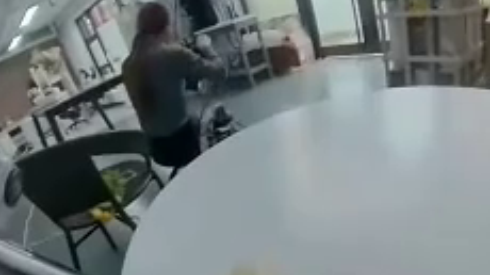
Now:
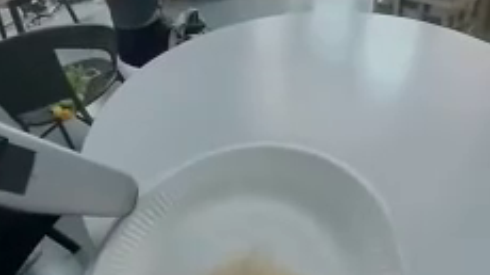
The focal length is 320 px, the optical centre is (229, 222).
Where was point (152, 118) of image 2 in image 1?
[190, 224]
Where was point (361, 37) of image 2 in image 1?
[380, 113]
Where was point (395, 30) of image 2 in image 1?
[411, 100]
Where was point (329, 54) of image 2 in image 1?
[359, 136]
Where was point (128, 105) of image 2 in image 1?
[170, 213]
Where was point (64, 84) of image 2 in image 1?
[102, 187]
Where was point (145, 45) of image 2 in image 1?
[178, 148]
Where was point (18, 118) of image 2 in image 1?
[61, 224]
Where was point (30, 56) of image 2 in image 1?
[69, 162]
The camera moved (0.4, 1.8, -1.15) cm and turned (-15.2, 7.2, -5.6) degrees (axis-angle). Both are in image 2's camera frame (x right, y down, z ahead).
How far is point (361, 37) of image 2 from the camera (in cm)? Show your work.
Match in image 1: (380, 113)
Lens distortion: too large to triangulate
Depth by eye ≈ 34.6 cm
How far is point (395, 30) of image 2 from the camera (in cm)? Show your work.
Match in image 1: (411, 100)
Lens distortion: too large to triangulate
Depth by eye ≈ 35.2 cm
